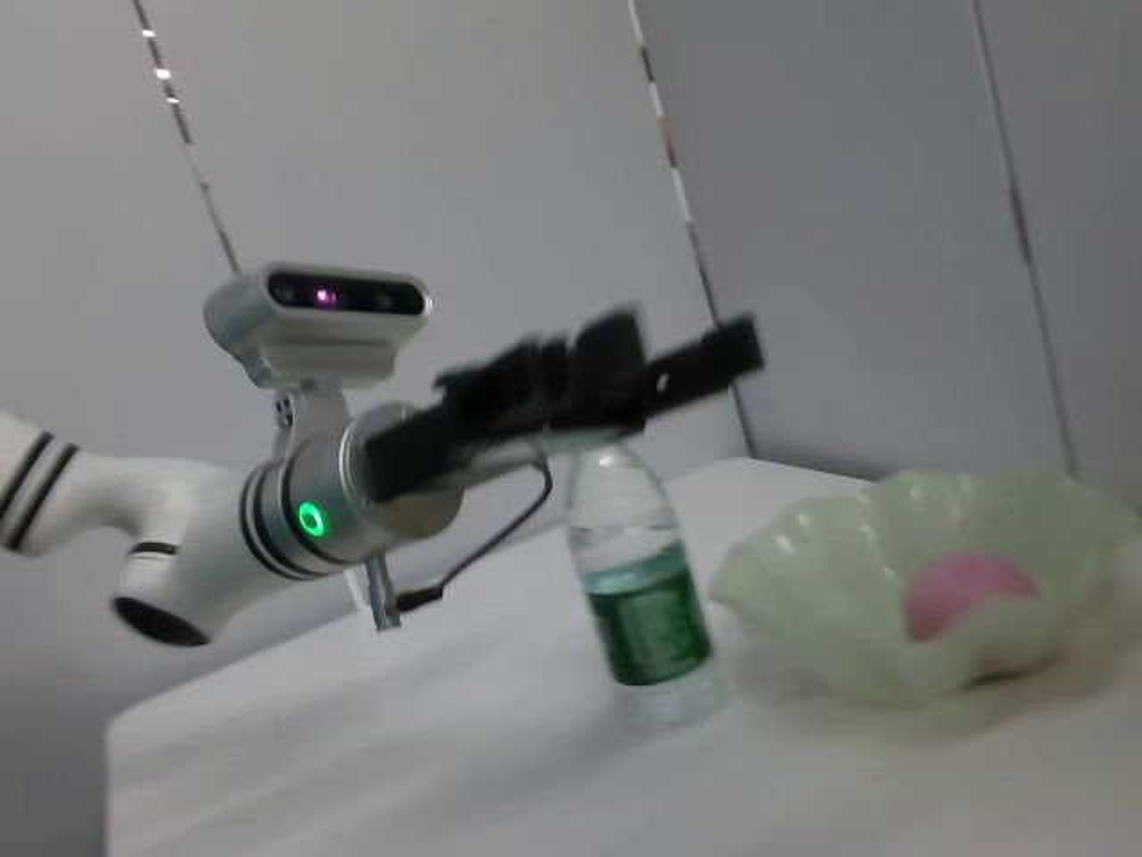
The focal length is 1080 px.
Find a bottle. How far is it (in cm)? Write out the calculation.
Pixel: (625, 536)
Endpoints: (587, 602), (690, 573)
Size in pixels = sqrt((690 - 587)^2 + (602 - 573)^2) = 107 px
Physical size ≈ 5.6 cm
Distance = focal length * physical size / size in pixels = 1080 * 5.6 / 107 = 56.5 cm
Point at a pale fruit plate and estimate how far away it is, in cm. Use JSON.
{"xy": [918, 588], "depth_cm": 54.3}
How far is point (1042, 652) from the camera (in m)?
0.52
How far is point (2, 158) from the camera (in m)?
0.80
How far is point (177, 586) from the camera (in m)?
0.52
